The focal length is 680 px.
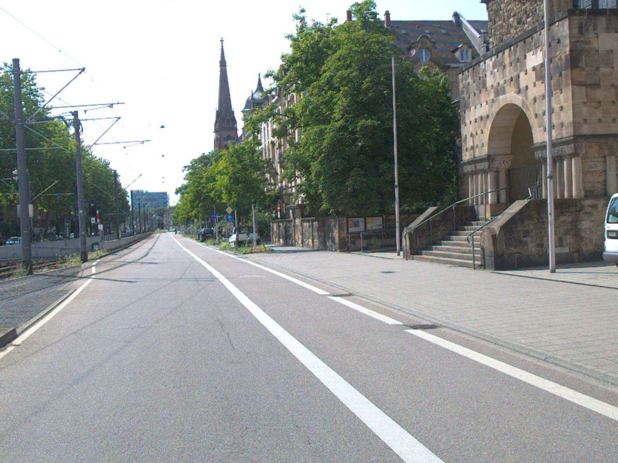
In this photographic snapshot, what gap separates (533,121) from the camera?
21615 millimetres

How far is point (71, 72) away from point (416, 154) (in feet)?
58.3

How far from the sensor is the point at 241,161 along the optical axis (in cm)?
4031

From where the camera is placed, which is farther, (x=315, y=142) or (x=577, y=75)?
(x=315, y=142)

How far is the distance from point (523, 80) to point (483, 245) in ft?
18.9

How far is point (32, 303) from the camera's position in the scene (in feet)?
45.8

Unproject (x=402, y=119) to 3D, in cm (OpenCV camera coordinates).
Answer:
(440, -504, 3239)

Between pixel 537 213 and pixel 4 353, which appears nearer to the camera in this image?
pixel 4 353

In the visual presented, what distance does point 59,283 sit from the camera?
63.8 feet

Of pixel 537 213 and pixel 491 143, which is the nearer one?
pixel 537 213

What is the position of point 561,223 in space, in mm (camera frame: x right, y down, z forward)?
(7101, -207, 19510)

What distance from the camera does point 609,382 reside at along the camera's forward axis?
6904 mm

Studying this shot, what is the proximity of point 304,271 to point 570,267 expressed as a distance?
27.1 ft

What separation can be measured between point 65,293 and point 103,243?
1266 inches

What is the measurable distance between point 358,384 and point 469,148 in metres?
20.6

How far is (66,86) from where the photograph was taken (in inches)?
966

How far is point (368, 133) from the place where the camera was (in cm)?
3250

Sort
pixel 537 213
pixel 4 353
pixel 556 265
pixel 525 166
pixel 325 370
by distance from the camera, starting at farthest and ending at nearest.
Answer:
pixel 525 166, pixel 537 213, pixel 556 265, pixel 4 353, pixel 325 370

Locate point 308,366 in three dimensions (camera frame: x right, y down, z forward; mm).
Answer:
(-8, 1462, 7779)

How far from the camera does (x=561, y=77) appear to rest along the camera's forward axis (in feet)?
65.6

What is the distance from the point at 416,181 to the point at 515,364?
1021 inches

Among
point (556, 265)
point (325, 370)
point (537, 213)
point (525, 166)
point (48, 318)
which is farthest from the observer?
point (525, 166)

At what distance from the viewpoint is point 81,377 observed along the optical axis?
23.5 ft
